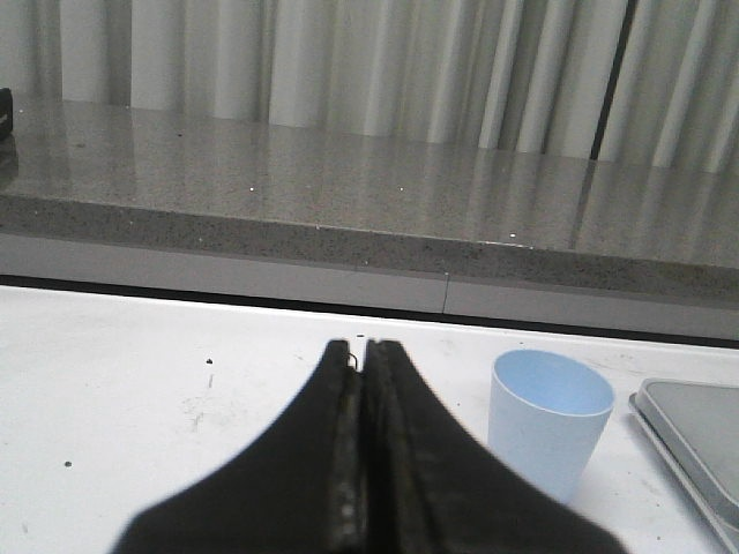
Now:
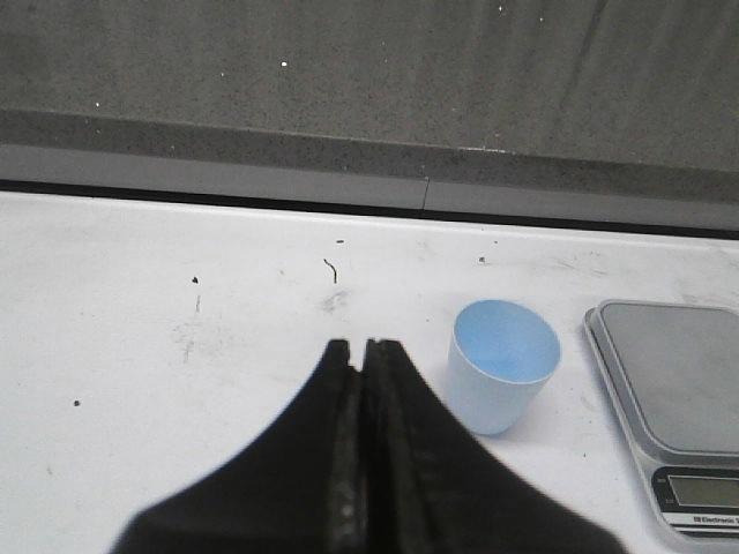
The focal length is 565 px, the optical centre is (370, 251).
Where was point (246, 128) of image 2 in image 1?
[273, 221]
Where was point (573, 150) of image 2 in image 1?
[588, 249]
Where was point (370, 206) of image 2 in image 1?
[389, 308]
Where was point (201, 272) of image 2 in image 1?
[216, 355]
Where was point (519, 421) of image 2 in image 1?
[575, 502]
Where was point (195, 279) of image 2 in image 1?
[209, 361]
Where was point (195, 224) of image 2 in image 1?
[212, 317]
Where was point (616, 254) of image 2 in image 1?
[648, 357]
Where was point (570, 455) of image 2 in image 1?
[642, 537]
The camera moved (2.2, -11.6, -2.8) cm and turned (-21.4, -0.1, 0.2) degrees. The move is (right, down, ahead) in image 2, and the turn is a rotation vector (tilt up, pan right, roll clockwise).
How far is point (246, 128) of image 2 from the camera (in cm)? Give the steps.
In image 1: (273, 221)
Lens distortion: small
Without the rotation = (273, 221) rotated by (21.4, 0.1, -0.2) degrees = (264, -5)
Disparity in y = -5 − 128 = -133 px
Pixels from centre = -5 − 251 = -256 px
Depth = (focal length × move down − pixels from centre × move ahead) ÷ disparity = (565 × (-11.6) − (-256) × (-2.8)) ÷ (-133) = (-6554 − 716.8) ÷ (-133) = -7270.8 ÷ (-133) = 54.7 cm
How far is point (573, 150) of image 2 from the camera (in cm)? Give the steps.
In image 1: (588, 249)
Lens distortion: small
Without the rotation = (588, 249) rotated by (21.4, 0.1, -0.2) degrees = (605, 26)
Disparity in y = 26 − 150 = -124 px
Pixels from centre = 26 − 251 = -225 px
Depth = (focal length × move down − pixels from centre × move ahead) ÷ disparity = (565 × (-11.6) − (-225) × (-2.8)) ÷ (-124) = (-6554 − 630) ÷ (-124) = -7184 ÷ (-124) = 57.9 cm
